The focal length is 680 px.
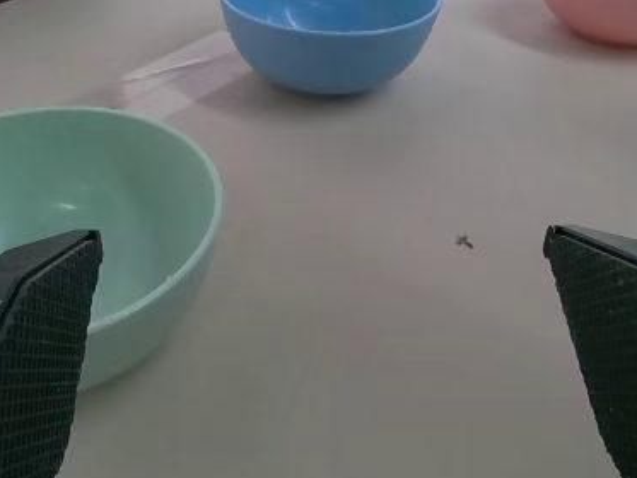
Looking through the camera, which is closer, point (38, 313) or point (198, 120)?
point (38, 313)

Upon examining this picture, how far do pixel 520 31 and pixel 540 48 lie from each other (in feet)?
0.098

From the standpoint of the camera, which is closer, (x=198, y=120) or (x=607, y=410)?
(x=607, y=410)

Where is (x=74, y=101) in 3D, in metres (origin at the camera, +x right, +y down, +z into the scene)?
(-0.146, -0.082, 0.389)

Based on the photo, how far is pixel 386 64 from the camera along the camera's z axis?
0.373 meters

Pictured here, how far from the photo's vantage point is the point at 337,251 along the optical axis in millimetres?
290

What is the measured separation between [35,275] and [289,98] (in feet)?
1.085

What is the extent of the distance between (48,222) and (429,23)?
226mm

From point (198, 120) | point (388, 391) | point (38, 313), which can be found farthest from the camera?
point (198, 120)

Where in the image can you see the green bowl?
(21, 231)

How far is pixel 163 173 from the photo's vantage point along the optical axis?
27.0 centimetres

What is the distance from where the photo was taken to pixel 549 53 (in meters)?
0.454

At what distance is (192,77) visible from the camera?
1.360 feet

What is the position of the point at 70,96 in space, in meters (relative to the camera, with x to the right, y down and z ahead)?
(-0.150, -0.086, 0.392)

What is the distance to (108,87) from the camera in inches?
15.76

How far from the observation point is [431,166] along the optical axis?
34.6 centimetres

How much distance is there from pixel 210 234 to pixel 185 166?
1.95 inches

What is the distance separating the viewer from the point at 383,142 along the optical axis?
1.183ft
